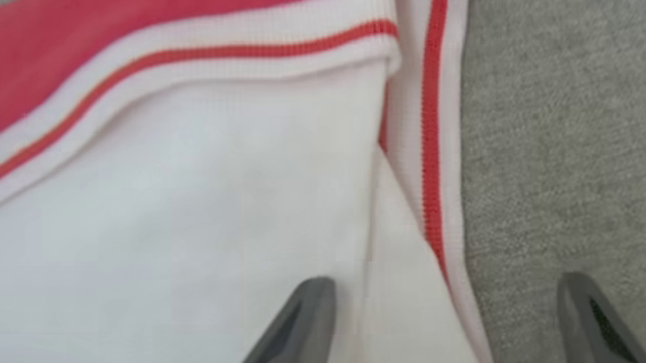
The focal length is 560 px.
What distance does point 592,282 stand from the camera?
91mm

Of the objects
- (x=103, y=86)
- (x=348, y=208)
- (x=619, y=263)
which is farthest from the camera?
(x=103, y=86)

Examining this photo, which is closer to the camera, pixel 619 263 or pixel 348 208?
pixel 619 263

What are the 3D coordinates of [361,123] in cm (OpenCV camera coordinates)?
(0.8, -1.2, 11.9)

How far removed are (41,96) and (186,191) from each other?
0.044 meters

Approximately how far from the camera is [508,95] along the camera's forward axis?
4.40 inches

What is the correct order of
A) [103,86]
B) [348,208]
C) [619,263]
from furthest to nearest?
1. [103,86]
2. [348,208]
3. [619,263]

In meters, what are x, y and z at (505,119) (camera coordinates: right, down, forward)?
(0.036, -0.013, 0.111)

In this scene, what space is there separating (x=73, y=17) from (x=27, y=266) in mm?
59

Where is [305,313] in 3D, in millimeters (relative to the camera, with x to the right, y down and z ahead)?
(-3, 22, 98)

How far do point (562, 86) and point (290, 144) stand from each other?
5.7 centimetres

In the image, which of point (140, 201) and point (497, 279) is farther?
point (140, 201)

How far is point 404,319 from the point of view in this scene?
0.351 ft

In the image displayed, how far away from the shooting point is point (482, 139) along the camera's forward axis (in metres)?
0.112

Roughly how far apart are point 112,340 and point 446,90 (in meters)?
0.091

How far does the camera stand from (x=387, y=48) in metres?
0.118

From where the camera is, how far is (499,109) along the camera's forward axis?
0.112 metres

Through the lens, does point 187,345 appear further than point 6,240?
No

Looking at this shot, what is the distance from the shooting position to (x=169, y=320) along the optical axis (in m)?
0.129

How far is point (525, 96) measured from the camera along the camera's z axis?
110 millimetres

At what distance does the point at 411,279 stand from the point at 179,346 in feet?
0.172

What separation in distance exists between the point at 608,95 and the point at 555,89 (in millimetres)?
11

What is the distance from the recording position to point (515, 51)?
11.4 cm
